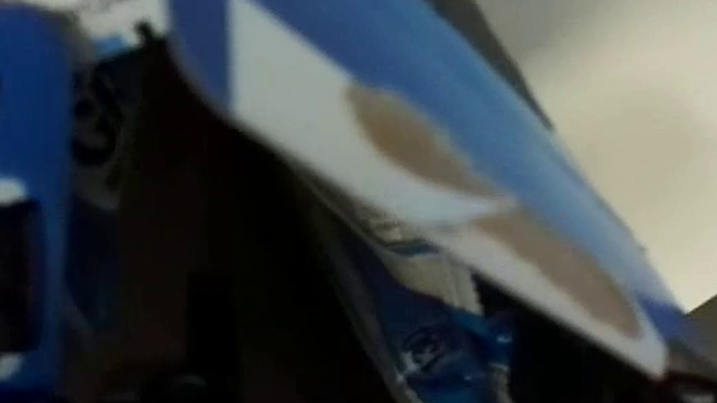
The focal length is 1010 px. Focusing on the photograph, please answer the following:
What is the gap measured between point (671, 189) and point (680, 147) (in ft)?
0.064

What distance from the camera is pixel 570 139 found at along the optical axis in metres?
0.337

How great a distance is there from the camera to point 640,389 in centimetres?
13.6

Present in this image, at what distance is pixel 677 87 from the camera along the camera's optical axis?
13.16 inches

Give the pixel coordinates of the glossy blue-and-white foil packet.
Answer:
[448, 362]

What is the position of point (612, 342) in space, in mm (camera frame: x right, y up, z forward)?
(30, -17, 127)

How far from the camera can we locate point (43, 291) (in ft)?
0.356

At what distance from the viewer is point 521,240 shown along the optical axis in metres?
0.118

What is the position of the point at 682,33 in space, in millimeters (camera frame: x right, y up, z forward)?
(93, 49, 318)

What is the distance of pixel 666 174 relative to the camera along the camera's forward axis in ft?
1.188

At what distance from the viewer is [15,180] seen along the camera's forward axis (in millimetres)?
98

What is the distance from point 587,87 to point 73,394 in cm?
23.2

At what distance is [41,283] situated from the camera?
0.352ft

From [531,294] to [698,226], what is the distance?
0.286 metres
